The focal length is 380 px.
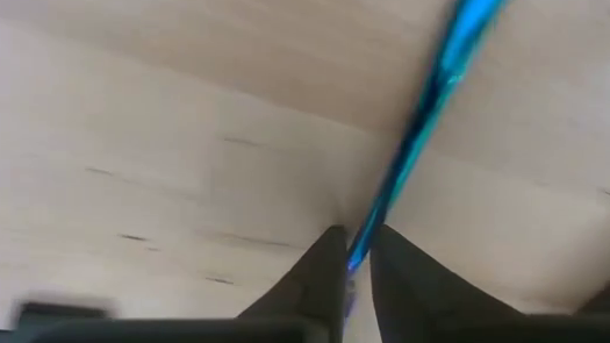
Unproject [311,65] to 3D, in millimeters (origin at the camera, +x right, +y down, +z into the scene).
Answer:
(2, -22, 81)

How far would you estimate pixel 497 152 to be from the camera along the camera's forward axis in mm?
95

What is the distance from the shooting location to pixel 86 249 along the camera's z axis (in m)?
0.112

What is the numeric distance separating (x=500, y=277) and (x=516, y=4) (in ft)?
0.281

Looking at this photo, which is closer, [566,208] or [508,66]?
[508,66]

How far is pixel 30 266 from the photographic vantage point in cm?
11.6

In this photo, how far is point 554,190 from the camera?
0.103 metres

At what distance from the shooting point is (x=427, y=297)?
64 millimetres

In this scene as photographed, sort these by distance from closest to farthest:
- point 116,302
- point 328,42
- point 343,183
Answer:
point 328,42, point 343,183, point 116,302

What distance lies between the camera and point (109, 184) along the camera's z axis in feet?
0.326

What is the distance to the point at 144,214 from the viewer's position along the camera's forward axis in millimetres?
104

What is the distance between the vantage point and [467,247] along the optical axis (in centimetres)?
11.2

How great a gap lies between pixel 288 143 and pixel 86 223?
0.062 meters

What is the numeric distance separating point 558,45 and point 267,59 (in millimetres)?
62

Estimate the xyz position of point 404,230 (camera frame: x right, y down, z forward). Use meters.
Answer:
(0.029, 0.017, 0.109)

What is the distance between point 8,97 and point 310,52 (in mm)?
67

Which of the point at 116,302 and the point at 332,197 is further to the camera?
the point at 116,302

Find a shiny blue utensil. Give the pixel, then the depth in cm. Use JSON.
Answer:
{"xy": [443, 69], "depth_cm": 8.0}
